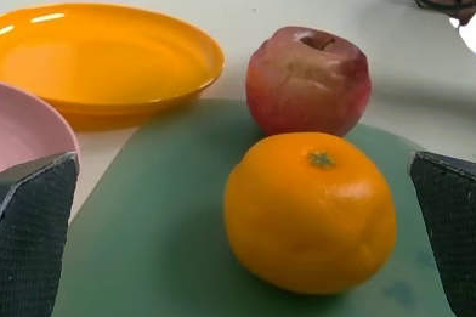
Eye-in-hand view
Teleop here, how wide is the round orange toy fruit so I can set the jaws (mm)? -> 70 mm.
